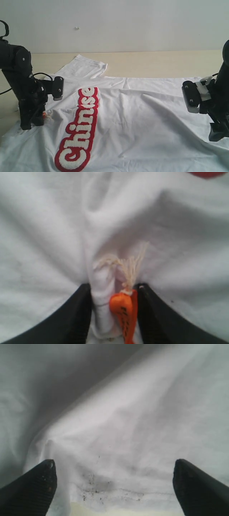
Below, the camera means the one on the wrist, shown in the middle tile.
- Gripper tips nearest to the small orange tag at 123,313 or the white t-shirt at 47,236?
- The small orange tag
